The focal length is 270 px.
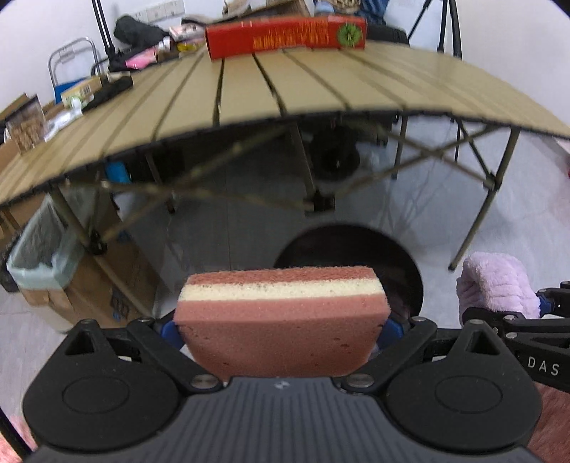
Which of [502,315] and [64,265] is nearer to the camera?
[502,315]

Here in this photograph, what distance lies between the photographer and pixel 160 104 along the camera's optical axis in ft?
0.909

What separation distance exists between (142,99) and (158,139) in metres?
0.187

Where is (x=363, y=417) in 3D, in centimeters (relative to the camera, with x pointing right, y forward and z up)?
(1.7, 4.6, -3.9)

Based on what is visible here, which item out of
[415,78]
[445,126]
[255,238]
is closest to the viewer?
[415,78]

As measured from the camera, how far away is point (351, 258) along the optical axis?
0.479 m

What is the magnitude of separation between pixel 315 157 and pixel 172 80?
1.920 ft

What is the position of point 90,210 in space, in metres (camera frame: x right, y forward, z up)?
(-0.370, 0.412, 0.055)

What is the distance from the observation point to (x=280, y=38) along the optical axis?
41.8 centimetres

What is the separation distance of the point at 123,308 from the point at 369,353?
0.563 metres

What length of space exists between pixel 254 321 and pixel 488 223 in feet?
3.284

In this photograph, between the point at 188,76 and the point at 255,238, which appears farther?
the point at 255,238

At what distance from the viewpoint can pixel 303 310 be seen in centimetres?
10.7

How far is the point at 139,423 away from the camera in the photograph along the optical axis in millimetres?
39

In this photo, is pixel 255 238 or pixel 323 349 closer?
pixel 323 349

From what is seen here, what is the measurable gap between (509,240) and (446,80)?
71.4 centimetres

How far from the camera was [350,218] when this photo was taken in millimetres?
811

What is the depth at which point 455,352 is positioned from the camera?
0.213 ft

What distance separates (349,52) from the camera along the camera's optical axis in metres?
0.426

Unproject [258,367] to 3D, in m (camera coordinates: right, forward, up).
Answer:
(-0.012, 0.119, -0.063)

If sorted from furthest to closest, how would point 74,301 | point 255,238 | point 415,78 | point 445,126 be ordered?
point 445,126
point 255,238
point 74,301
point 415,78

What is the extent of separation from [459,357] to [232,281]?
0.095 meters

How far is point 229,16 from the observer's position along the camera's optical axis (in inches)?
22.95
